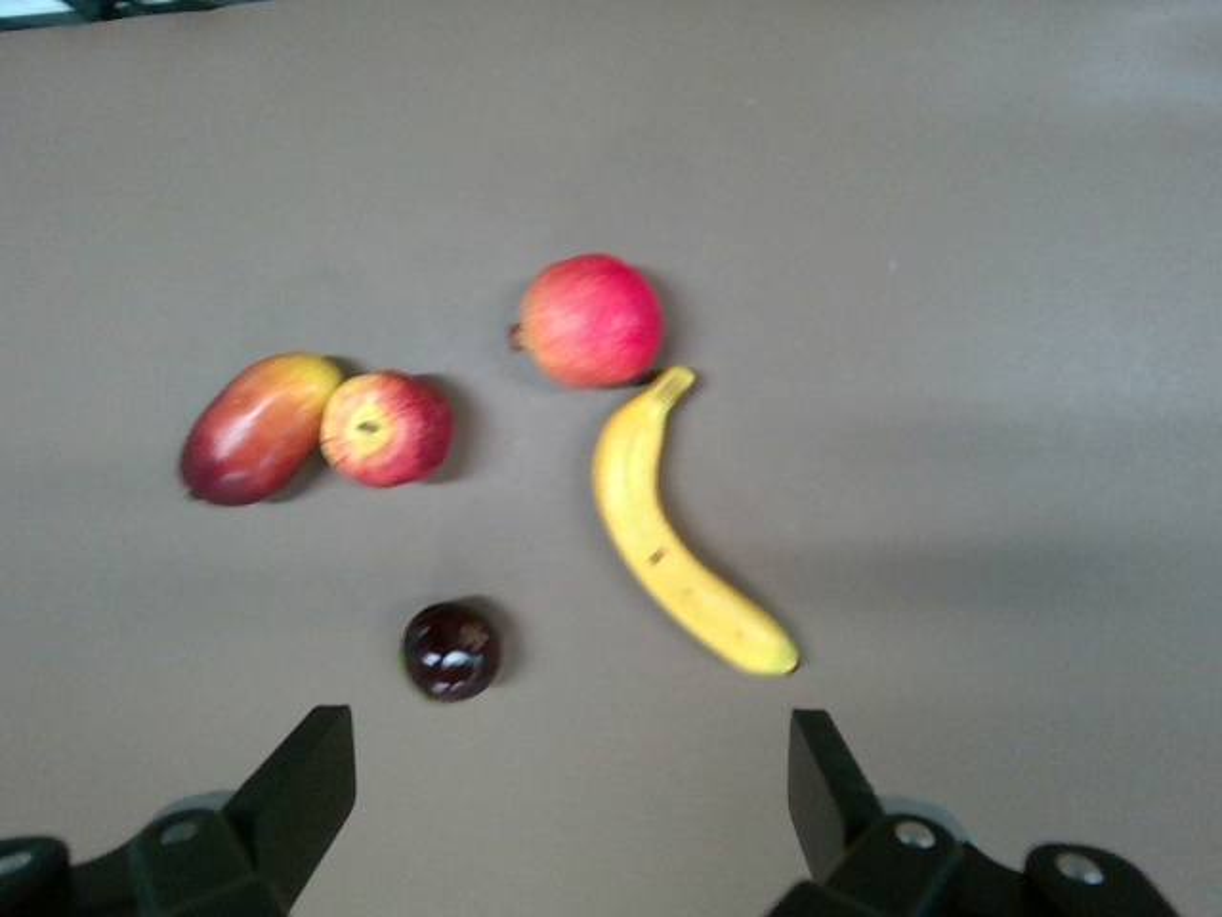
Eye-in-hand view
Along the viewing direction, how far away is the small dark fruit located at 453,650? I'd say 17.1 inches.
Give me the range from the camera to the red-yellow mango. That's 17.2 inches.
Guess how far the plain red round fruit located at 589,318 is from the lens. It's roughly 15.3 inches from the lens.
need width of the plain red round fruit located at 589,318 It measures about 3.1 inches.
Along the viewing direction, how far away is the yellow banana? 16.8 inches or so.
